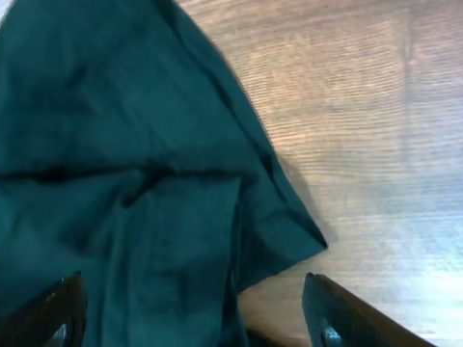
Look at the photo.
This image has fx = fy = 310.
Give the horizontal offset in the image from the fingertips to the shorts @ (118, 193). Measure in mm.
Left: 61 millimeters

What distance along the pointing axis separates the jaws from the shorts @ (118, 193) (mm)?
127 millimeters

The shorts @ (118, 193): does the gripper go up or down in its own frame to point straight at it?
Down

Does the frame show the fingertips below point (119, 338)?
No

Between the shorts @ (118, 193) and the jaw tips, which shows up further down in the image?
The jaw tips

